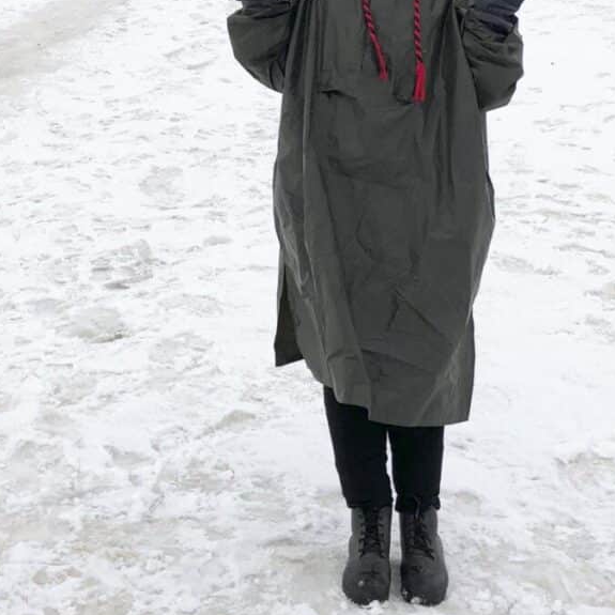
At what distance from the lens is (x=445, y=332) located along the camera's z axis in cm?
276

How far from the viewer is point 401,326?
276 cm

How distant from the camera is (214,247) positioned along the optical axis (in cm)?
553

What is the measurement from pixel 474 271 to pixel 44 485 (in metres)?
1.66

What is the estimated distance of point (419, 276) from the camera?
8.95 feet

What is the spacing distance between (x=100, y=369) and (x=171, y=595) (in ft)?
4.84

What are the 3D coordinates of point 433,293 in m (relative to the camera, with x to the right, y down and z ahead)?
(0.32, -0.03, 2.73)

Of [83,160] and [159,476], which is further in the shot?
[83,160]

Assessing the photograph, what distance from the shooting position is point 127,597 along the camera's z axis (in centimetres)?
305

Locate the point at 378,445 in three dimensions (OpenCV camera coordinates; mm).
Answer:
(193, 378, 2989)

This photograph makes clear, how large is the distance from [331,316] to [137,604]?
99cm

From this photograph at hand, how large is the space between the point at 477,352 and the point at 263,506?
1377mm

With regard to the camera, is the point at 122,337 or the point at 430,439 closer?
the point at 430,439

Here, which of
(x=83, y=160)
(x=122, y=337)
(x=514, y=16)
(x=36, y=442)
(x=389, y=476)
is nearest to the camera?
(x=514, y=16)

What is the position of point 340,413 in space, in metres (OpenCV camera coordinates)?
(0.09, 0.29, 2.95)

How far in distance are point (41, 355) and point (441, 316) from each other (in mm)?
2233

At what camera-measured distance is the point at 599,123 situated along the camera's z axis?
7186mm

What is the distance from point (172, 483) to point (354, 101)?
152cm

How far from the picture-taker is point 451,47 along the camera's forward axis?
267cm

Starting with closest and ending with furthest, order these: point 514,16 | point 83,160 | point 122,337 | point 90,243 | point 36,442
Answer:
point 514,16 → point 36,442 → point 122,337 → point 90,243 → point 83,160

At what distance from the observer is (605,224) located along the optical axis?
564 cm

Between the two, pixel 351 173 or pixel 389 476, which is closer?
pixel 351 173

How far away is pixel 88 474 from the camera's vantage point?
3.66m
